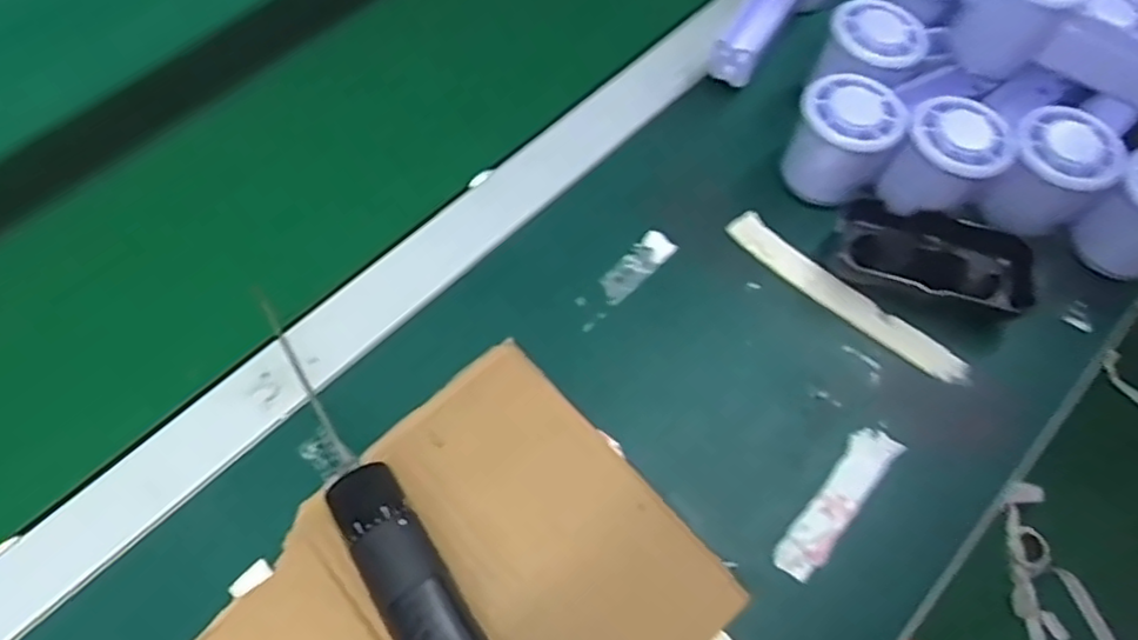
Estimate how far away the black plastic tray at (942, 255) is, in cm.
42.3
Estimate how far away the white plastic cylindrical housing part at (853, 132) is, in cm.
43.3
